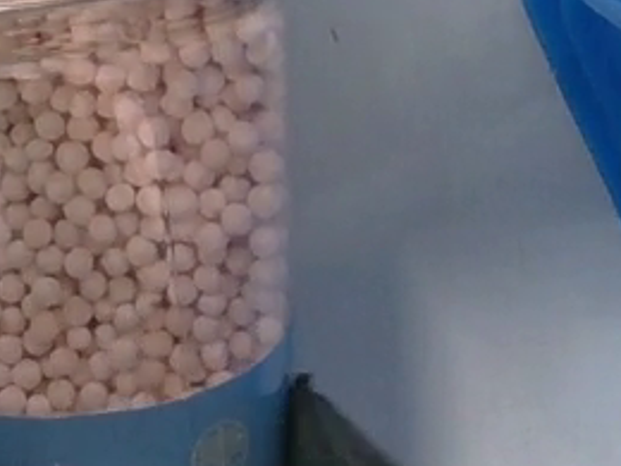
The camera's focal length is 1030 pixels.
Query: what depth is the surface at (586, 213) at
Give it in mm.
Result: That's 167 mm.
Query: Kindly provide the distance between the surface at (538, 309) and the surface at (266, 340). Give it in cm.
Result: approx 6.4 cm
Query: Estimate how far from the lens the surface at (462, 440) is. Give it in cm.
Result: Its depth is about 18.1 cm.
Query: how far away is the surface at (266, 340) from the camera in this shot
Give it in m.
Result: Estimated at 0.124 m.
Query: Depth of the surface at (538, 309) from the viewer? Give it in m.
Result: About 0.172 m from the camera.
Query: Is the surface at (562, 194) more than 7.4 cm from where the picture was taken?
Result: yes
